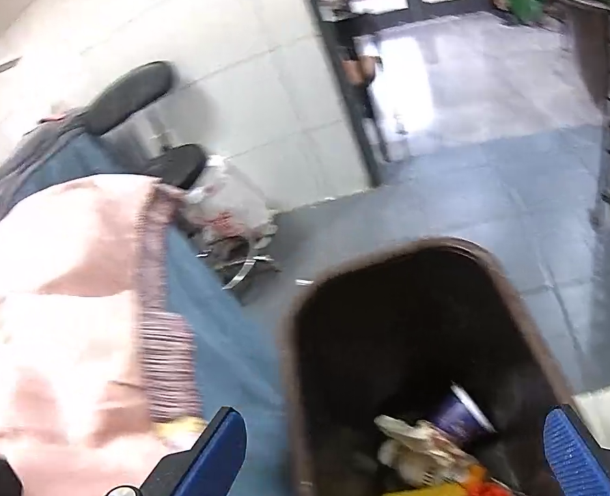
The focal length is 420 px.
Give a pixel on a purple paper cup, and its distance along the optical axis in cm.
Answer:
[464,412], 47.7 cm

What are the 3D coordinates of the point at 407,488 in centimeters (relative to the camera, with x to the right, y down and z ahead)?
(12.5, 31.9, 48.2)

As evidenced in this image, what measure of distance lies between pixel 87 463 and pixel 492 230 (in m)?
1.138

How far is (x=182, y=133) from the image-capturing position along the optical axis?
137.0cm

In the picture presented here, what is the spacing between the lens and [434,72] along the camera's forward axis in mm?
2512

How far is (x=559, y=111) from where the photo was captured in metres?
1.693

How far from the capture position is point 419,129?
197.7cm

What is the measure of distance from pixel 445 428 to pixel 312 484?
0.287 m

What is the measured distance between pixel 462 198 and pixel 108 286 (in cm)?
115.9

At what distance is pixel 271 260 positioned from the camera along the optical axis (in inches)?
52.78

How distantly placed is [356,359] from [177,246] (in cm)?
25.4

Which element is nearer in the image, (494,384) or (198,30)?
(494,384)

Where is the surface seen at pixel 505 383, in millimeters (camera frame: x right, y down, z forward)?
(212, 145, 397)

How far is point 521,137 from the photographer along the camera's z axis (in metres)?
1.395

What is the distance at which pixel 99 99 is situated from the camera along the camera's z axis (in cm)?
116.6

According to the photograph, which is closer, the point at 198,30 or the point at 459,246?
the point at 459,246

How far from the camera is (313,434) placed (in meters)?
0.327

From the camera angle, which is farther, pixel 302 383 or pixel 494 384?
pixel 494 384
